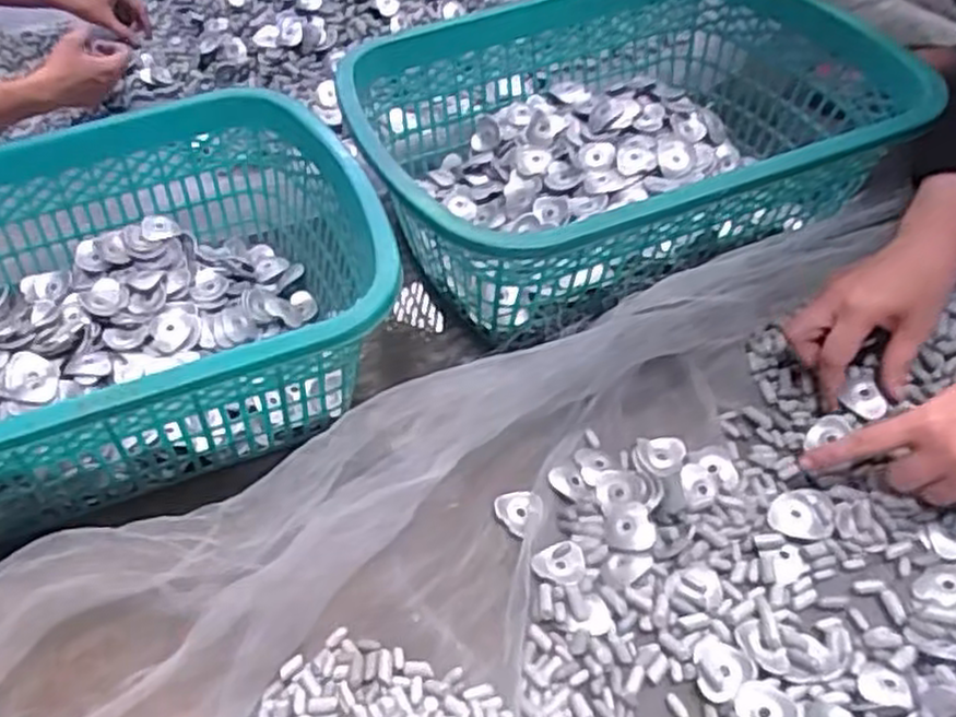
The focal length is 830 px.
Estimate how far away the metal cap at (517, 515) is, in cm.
60.8
